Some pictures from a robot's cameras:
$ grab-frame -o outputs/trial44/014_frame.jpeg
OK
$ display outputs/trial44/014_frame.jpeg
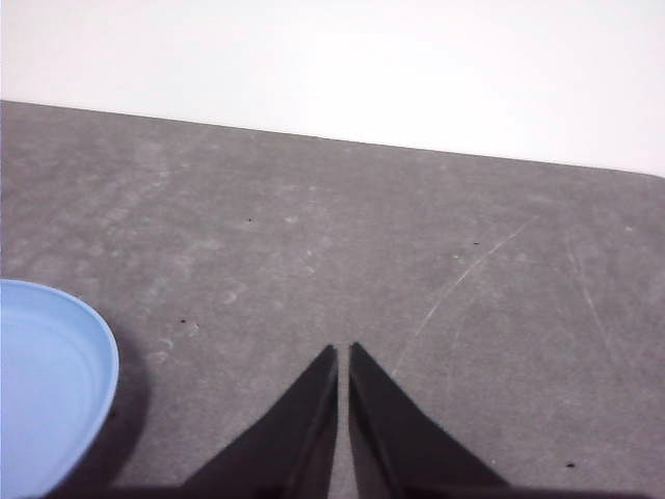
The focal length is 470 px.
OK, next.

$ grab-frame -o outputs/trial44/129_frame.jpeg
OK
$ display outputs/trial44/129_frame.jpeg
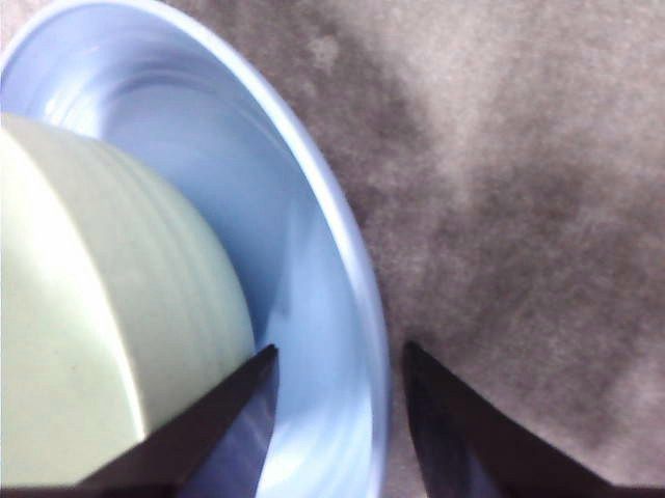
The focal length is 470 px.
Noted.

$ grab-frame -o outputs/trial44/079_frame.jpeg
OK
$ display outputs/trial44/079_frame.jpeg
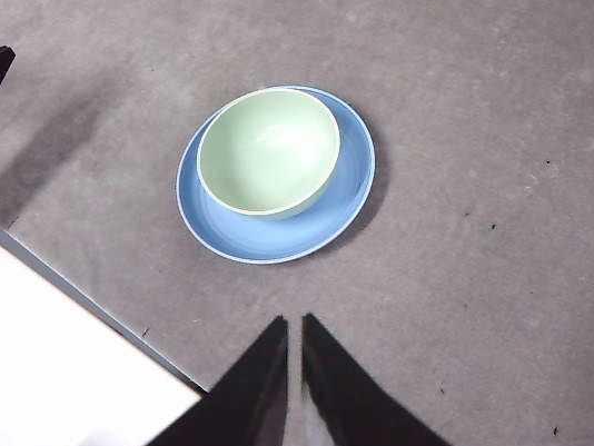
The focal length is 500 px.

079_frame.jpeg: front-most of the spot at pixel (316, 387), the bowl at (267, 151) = spot at pixel (316, 387)
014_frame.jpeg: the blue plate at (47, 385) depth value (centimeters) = 26.3
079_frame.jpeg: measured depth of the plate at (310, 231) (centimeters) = 47.0
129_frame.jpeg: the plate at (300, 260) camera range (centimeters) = 12.8
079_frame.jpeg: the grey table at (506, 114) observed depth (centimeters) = 48.5
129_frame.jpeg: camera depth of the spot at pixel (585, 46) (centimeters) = 8.6
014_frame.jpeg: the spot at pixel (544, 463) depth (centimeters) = 25.8
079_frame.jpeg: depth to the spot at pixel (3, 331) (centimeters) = 50.5
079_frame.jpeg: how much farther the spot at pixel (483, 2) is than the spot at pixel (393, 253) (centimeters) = 9.5
